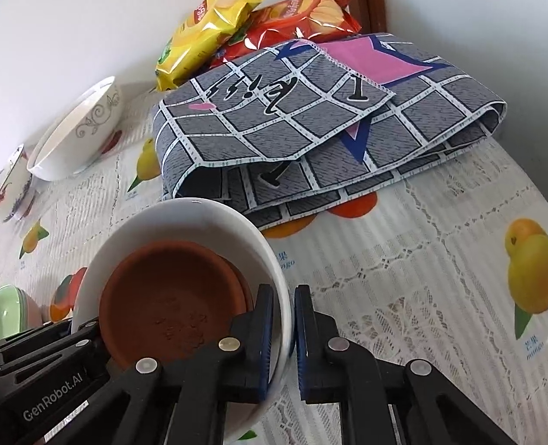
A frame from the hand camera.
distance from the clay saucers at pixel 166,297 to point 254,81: 19 cm
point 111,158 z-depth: 29 cm
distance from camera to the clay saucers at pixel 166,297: 13 cm
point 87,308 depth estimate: 12 cm
